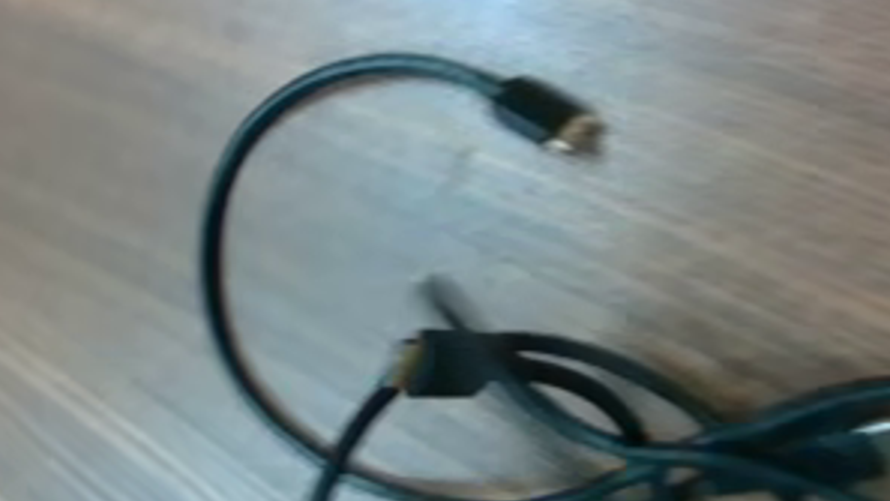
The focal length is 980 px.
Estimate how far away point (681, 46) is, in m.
0.253
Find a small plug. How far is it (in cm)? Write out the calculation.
Pixel: (537, 112)
Opposite edges: (496, 90), (598, 141)
Span in pixels = sqrt((598 - 496)^2 + (141 - 90)^2) = 114 px
True span: about 3.3 cm
Distance = focal length * true span / span in pixels = 980 * 3.3 / 114 = 28.4 cm
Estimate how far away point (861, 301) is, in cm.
23.8
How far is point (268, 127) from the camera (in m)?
0.330
